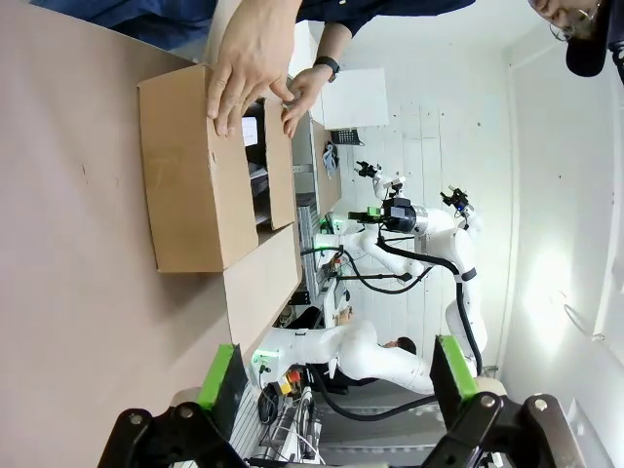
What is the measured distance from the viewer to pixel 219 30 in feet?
1.23

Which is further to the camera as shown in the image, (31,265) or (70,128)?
(70,128)

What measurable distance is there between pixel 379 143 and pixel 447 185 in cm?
73.7

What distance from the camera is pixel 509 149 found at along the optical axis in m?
2.82

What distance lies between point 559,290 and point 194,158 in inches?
104.59

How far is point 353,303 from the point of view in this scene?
12.198 feet

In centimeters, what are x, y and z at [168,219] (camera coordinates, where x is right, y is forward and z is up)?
(-17.9, 41.5, 2.4)

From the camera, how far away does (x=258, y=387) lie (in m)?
1.05

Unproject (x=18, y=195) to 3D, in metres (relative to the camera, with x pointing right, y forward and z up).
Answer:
(-0.253, 0.227, 0.038)

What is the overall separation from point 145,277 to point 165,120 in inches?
7.71

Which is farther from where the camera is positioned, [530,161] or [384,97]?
[530,161]

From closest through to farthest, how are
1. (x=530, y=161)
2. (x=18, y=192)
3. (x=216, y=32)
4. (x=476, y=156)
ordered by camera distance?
(x=18, y=192)
(x=216, y=32)
(x=530, y=161)
(x=476, y=156)

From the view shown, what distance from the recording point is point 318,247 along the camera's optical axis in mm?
2076

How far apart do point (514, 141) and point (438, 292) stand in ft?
5.51

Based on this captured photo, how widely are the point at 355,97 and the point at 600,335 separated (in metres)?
2.16

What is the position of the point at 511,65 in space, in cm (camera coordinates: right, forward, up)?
(174.7, 250.5, 152.3)

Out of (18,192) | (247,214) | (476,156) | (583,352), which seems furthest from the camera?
(476,156)

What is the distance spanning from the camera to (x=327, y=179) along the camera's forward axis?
2.23m

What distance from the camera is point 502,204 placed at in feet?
9.70

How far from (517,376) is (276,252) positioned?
327.7 cm

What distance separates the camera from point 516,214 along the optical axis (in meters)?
2.91

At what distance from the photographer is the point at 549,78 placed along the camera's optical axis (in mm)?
1926

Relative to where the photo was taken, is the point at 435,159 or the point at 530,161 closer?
the point at 530,161
